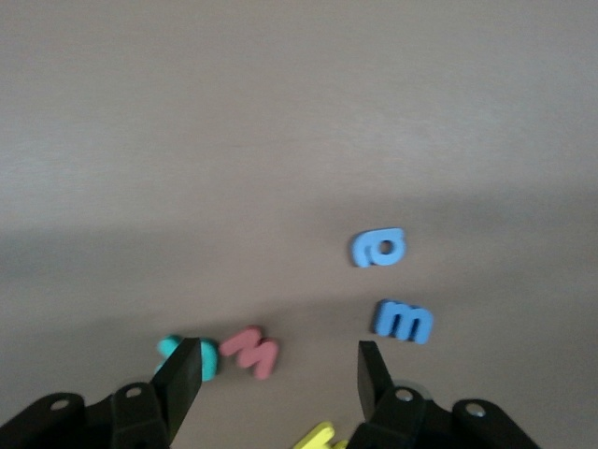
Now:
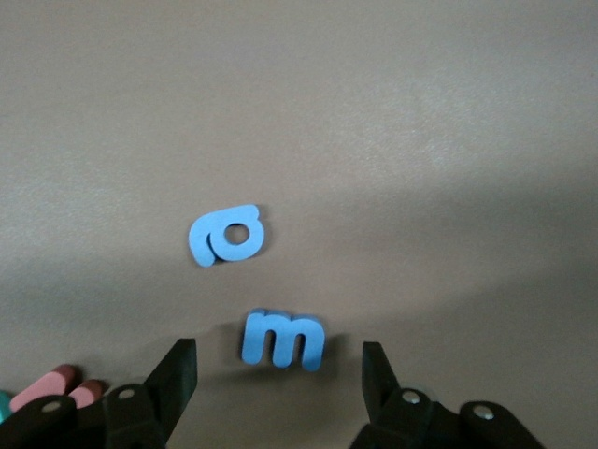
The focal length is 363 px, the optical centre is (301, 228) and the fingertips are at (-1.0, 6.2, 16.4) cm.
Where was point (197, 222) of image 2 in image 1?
[361, 236]
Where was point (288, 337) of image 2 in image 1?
[408, 320]
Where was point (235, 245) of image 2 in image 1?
[384, 255]
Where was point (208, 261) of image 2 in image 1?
[364, 263]
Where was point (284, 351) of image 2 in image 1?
[405, 329]
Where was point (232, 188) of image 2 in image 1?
[385, 215]
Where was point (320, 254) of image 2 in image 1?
[438, 266]
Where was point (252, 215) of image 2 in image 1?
[399, 236]
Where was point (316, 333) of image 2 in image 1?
[428, 319]
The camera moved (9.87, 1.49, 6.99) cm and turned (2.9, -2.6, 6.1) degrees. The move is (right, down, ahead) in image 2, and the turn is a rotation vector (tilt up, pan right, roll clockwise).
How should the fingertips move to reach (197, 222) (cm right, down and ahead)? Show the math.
Same point in image 1: (361, 236)
Lens distortion: small
Corrected for the turn = (361, 236) rotated by (-2.9, 2.6, -6.1) degrees = (380, 247)
Disparity in x = 380 - 197 = 183 px
Pixels from centre = 380 - 301 = 79 px
Depth = (focal length * move right - pixels from centre * move ahead) / disparity = (363 * 9.87 - 79 * 6.99) / 183 = (3582.81 - 552.21) / 183 = 3030.6 / 183 = 16.6 cm
Right of the camera = (x - centre x) * depth / focal length = (197 - 301) * 16.6 / 363 = -4.8 cm
Down from the camera = (y - centre y) * depth / focal length = (222 - 228) * 16.6 / 363 = -0.3 cm
Offset = (right, down, depth) - fingertips = (-4.8, -0.3, 16.6) - (-1.0, 6.2, 16.4) = (-3.8, -6.5, 0.2) cm
Between the fingers? no
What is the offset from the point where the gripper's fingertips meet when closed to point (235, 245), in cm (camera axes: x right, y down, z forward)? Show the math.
Same point in image 1: (384, 255)
Lens distortion: small
Corrected for the turn = (384, 255) rotated by (-2.9, 2.6, -6.1) degrees = (405, 264)
Disparity in x = 405 - 235 = 170 px
Pixels from centre = 405 - 301 = 104 px
Depth = (focal length * move right - pixels from centre * move ahead) / disparity = (363 * 9.87 - 104 * 6.99) / 170 = (3582.81 - 726.96) / 170 = 2855.85 / 170 = 16.8 cm
Right of the camera = (x - centre x) * depth / focal length = (235 - 301) * 16.8 / 363 = -3.1 cm
Down from the camera = (y - centre y) * depth / focal length = (245 - 228) * 16.8 / 363 = 0.8 cm
Offset = (right, down, depth) - fingertips = (-3.1, 0.8, 16.8) - (-1.0, 6.2, 16.4) = (-2.1, -5.4, 0.4) cm
Between the fingers? no
